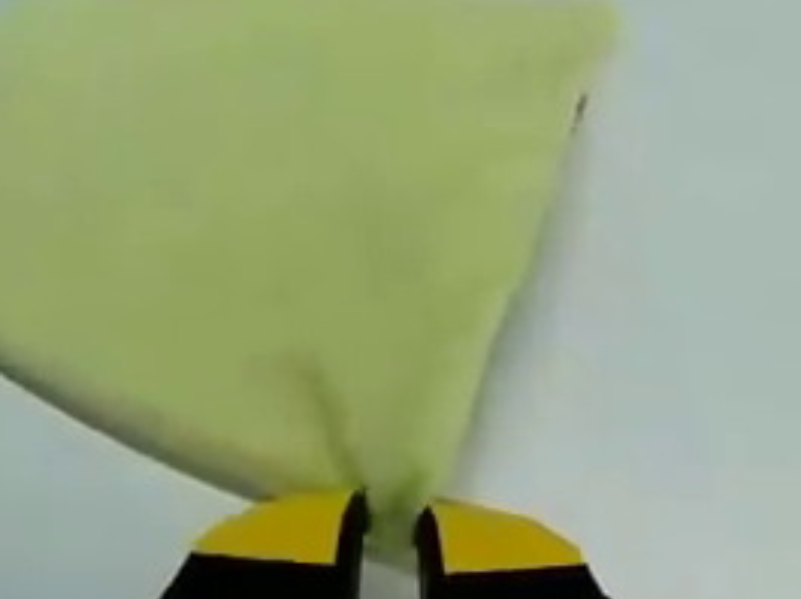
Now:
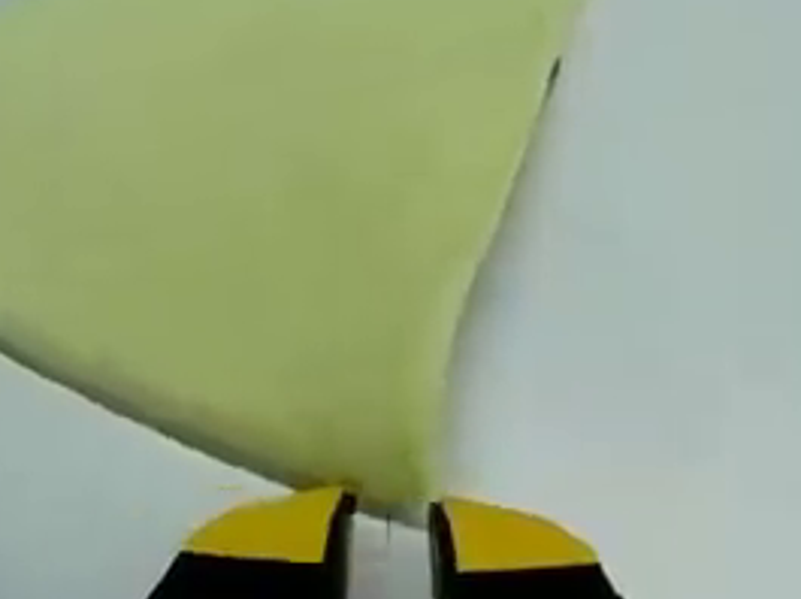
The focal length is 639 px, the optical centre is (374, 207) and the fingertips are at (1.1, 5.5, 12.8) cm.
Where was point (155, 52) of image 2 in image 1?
[161, 63]
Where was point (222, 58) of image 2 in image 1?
[231, 75]
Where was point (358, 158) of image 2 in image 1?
[372, 189]
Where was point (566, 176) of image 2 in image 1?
[589, 215]
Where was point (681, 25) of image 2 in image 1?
[707, 66]
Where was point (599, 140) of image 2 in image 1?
[623, 179]
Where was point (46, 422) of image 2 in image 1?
[35, 437]
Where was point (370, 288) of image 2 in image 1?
[381, 327]
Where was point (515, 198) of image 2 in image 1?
[544, 231]
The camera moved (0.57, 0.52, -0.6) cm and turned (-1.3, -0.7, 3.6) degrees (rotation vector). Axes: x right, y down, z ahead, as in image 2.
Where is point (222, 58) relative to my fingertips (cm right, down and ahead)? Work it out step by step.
Match in image 1: (231, 75)
Lens distortion: too large to triangulate
Depth ~ 25.6 cm
Right of the camera ~ -6.3 cm
Down from the camera ~ -6.2 cm
From the fingertips = (right, down, depth) - fingertips = (-6.3, -6.2, 25.6) - (1.1, 5.5, 12.8) = (-7.4, -11.7, 12.8) cm
Would closing now pinch that exact spot? no
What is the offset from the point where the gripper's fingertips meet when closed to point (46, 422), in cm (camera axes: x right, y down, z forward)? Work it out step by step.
Match in image 1: (35, 437)
Lens distortion: too large to triangulate
Depth ~ 16.0 cm
Right of the camera ~ -9.5 cm
Down from the camera ~ 6.2 cm
From the fingertips = (right, down, depth) - fingertips = (-9.5, 6.2, 16.0) - (1.1, 5.5, 12.8) = (-10.6, 0.7, 3.2) cm
Would closing now pinch that exact spot? no
